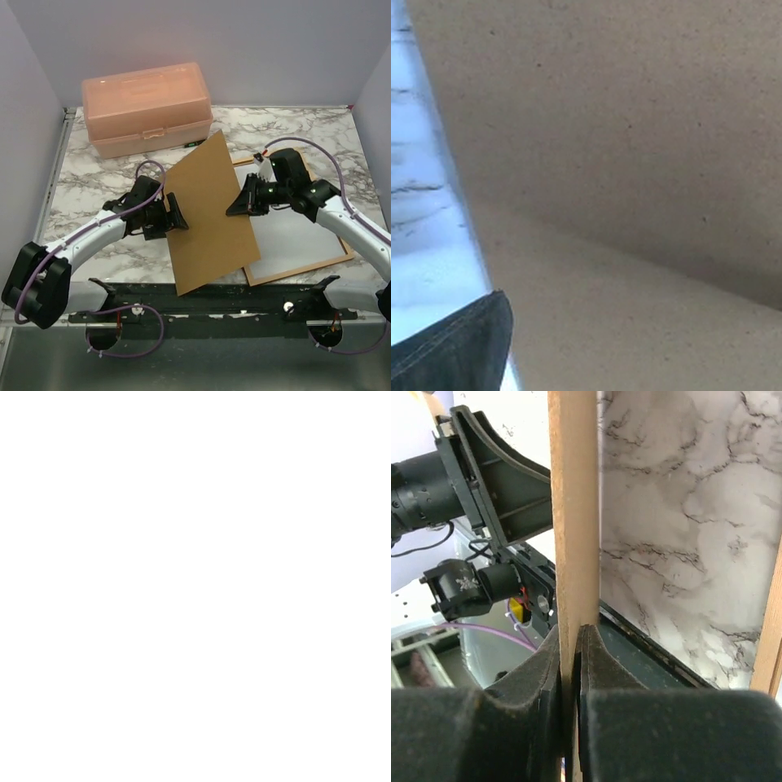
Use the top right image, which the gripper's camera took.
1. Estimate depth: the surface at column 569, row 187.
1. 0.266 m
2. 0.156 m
2.
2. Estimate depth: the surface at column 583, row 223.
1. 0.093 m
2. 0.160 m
2.
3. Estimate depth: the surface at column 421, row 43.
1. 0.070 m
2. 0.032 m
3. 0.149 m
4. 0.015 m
3.
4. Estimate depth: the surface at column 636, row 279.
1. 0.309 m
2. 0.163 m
2.
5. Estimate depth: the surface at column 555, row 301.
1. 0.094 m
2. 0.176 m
2.
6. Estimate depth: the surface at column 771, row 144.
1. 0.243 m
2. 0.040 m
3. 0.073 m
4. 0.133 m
4.
